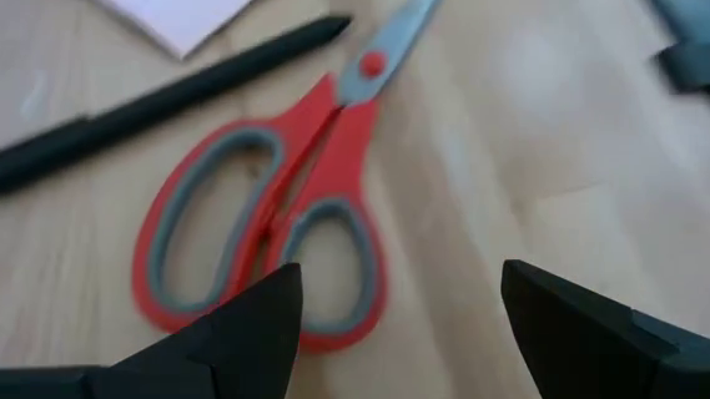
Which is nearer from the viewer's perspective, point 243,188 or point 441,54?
point 243,188

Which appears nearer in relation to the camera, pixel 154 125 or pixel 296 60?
pixel 154 125

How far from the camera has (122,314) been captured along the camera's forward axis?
113 mm

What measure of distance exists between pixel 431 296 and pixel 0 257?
0.126m

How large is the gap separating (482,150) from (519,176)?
1.8 centimetres

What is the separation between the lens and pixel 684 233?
0.536 ft

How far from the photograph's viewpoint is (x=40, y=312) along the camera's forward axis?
110 millimetres

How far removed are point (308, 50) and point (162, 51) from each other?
0.053 m

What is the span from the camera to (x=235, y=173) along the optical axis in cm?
13.5

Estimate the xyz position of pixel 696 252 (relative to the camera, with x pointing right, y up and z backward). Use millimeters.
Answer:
(140, -22, -161)

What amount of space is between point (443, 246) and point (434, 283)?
1.4cm

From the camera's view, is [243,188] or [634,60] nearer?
[243,188]

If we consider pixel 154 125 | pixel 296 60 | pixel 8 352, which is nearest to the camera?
pixel 8 352

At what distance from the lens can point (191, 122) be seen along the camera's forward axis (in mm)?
139

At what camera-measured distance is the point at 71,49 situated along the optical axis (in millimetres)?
141

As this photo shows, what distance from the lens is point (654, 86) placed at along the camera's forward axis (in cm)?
19.5

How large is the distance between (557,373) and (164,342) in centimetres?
7.5

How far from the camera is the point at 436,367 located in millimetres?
124

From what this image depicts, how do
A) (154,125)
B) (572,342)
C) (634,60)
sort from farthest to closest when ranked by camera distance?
(634,60) → (154,125) → (572,342)

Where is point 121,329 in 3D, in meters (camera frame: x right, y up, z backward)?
(-0.064, -0.036, -0.112)

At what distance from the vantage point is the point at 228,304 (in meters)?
0.079

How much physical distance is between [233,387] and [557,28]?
0.213m

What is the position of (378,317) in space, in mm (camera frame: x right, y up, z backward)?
(7, -37, -125)
